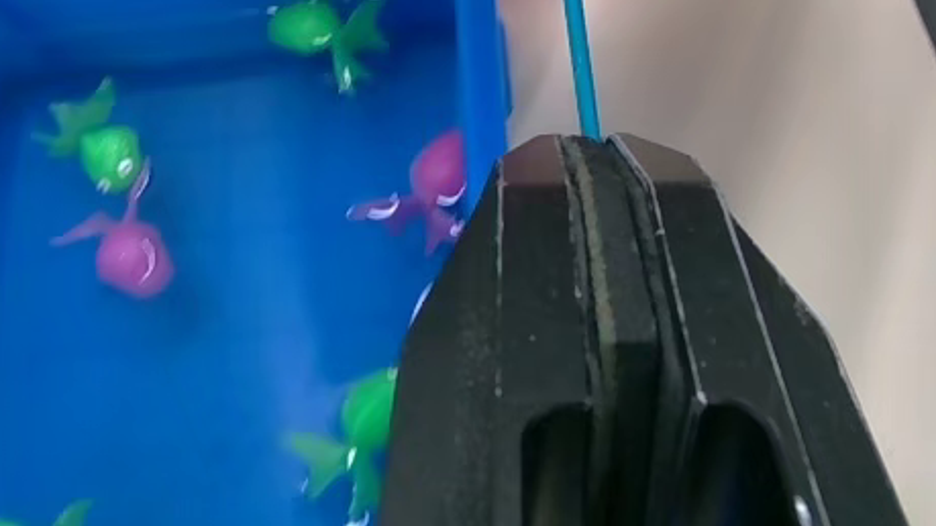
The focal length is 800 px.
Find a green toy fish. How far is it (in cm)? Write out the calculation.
Location: (304, 29)
Edges: (285, 48), (386, 42)
Apparent size = √((386 − 285)² + (48 − 42)²) = 101 px
Physical size ≈ 3.4 cm
Distance = focal length × physical size / apparent size = 800 × 3.4 / 101 = 26.9 cm
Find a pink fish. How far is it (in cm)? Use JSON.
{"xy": [133, 259], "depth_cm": 23.9}
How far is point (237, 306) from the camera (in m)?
0.24
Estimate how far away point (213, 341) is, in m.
0.23
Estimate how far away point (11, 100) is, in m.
0.27
